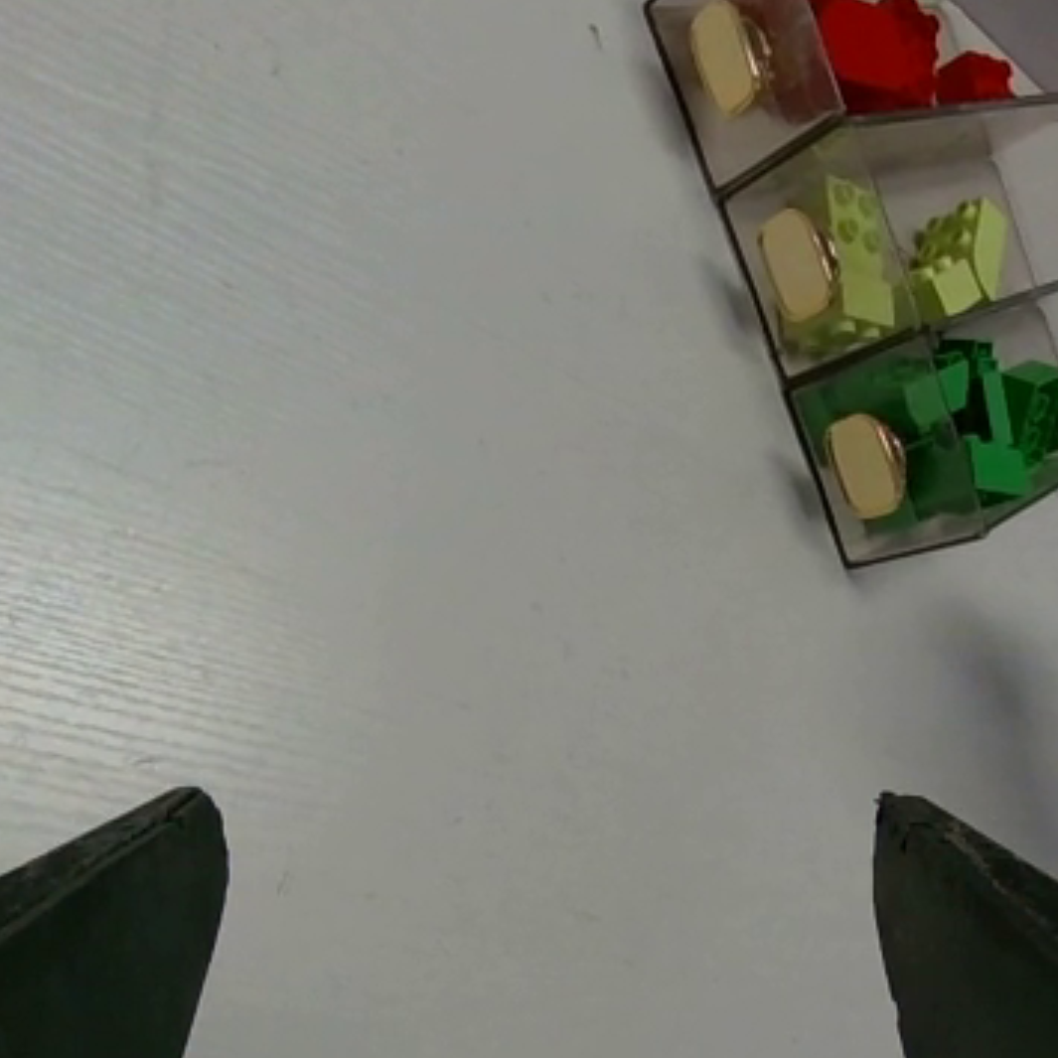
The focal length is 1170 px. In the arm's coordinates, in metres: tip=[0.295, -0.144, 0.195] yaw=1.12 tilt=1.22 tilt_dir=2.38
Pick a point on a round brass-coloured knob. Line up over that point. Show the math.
Round brass-coloured knob: at (862, 451)
Going straight down, the gripper lands at: (90, 882)
Gap right in the picture ≈ 0.248 m
Gap up in the picture ≈ 0.168 m
Picture right, in the arm's axes = (cos(yaw), sin(yaw)) = (cos(1.12), sin(1.12)) = (0.436, 0.900)
Picture up, in the arm's axes = (-sin(yaw), cos(yaw)) = (-0.900, 0.436)
Move = gap right * picture right + gap up * picture up = 0.248 * (0.436, 0.900) + 0.168 * (-0.900, 0.436) = (-0.043, 0.296) m
New position = tip + move = (0.295, -0.144) + (-0.043, 0.296) = (0.252, 0.152) m
Distance to move = sqrt((-0.043)^2 + 0.296^2) = 0.299 m
Lined up already (within 0.02 m)? 0.299 >= 0.02, so no
